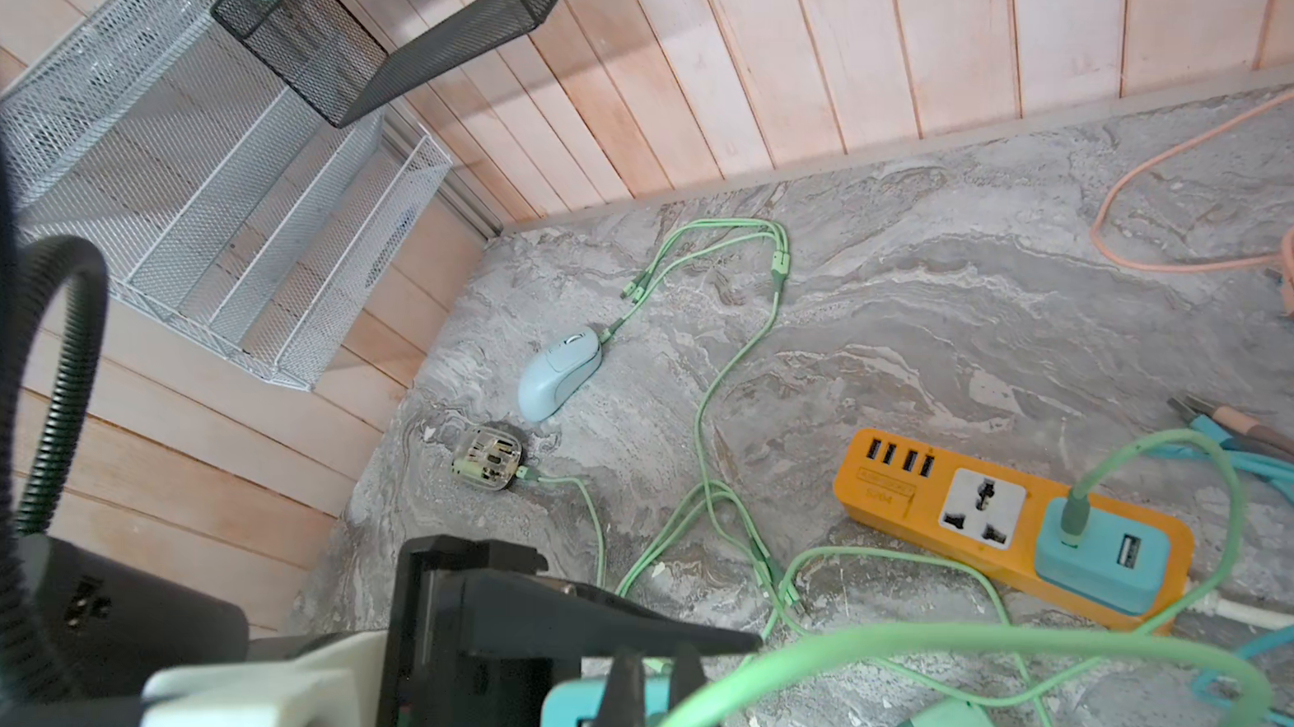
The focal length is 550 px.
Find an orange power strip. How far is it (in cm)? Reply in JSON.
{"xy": [896, 481], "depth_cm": 32.7}
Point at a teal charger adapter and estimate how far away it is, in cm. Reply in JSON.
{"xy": [1110, 566], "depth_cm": 24.2}
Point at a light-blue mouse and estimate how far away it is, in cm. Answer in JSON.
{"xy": [561, 367], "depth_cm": 55.3}
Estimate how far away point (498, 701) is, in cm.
15.5
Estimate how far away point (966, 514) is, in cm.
29.7
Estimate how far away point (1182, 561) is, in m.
0.24
